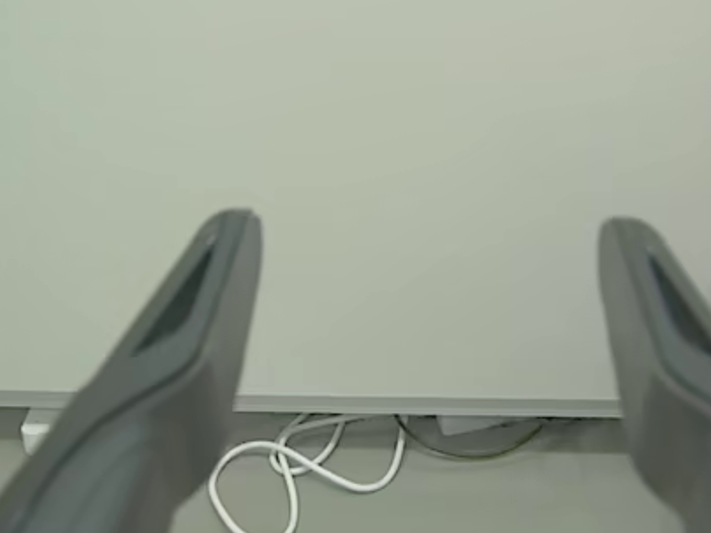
pixel [278, 102] range from camera	76.7 centimeters
distance from camera to pixel [382, 160]	77.3 centimeters
Euclidean pixel [606, 183]–pixel [400, 41]	21.9 centimeters
pixel [606, 183] camera distance	73.9 centimeters
closer: pixel [400, 41] or pixel [282, 347]	pixel [400, 41]
pixel [493, 507] range from camera	84.6 centimeters
